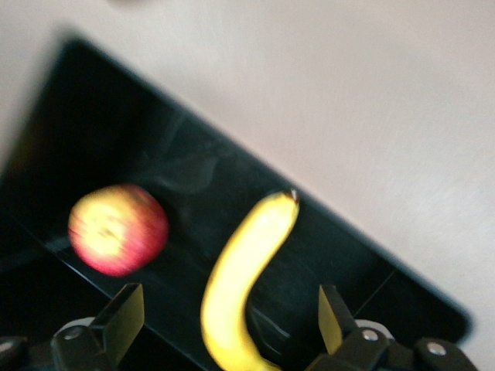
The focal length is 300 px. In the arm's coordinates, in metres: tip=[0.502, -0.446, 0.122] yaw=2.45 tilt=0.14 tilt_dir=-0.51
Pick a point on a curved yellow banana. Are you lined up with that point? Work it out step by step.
Curved yellow banana: pixel (245, 270)
Where the gripper would land: (252, 251)
Offset right in the picture ~ -0.007 m
Offset up in the picture ~ -0.017 m
Picture right, in the arm's axes = (cos(yaw), sin(yaw)) = (cos(2.45), sin(2.45)) = (-0.770, 0.638)
Picture up, in the arm's axes = (-sin(yaw), cos(yaw)) = (-0.638, -0.770)
Move = offset right * picture right + offset up * picture up = -0.007 * (-0.770, 0.638) + (-0.017) * (-0.638, -0.770) = (0.016, 0.009) m
Target = tip + move = (0.502, -0.446) + (0.016, 0.009) = (0.518, -0.437) m
Distance to move = sqrt(0.016**2 + 0.009**2) = 0.018 m
Lined up (within 0.02 m)? 0.018 < 0.02, so yes
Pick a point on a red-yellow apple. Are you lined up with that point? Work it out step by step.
Red-yellow apple: pixel (118, 229)
Where the gripper would land: (252, 251)
Offset right in the picture ~ -0.105 m
Offset up in the picture ~ 0.021 m
Picture right, in the arm's axes = (cos(yaw), sin(yaw)) = (cos(2.45), sin(2.45)) = (-0.770, 0.638)
Picture up, in the arm's axes = (-sin(yaw), cos(yaw)) = (-0.638, -0.770)
Move = offset right * picture right + offset up * picture up = -0.105 * (-0.770, 0.638) + 0.021 * (-0.638, -0.770) = (0.067, -0.083) m
Target = tip + move = (0.502, -0.446) + (0.067, -0.083) = (0.569, -0.529) m
Distance to move = sqrt(0.067**2 + (-0.083)**2) = 0.107 m
Lined up (within 0.02 m)? 0.107 >= 0.02, so no
